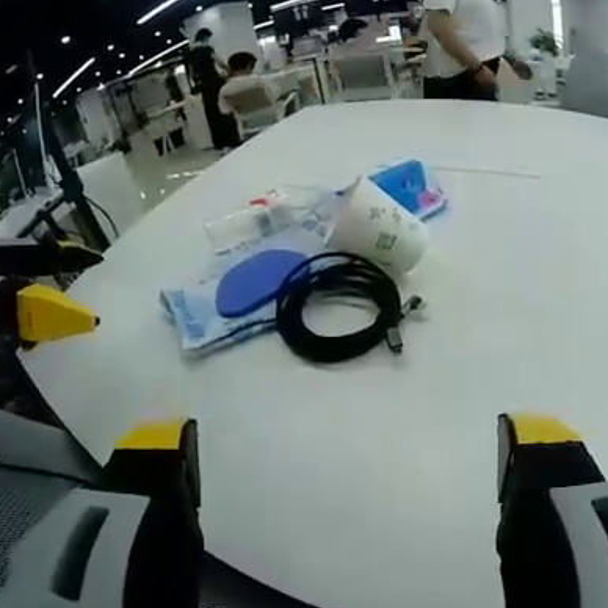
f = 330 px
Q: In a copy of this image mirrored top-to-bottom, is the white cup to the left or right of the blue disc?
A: right
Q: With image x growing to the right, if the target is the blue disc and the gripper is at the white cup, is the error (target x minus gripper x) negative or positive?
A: negative
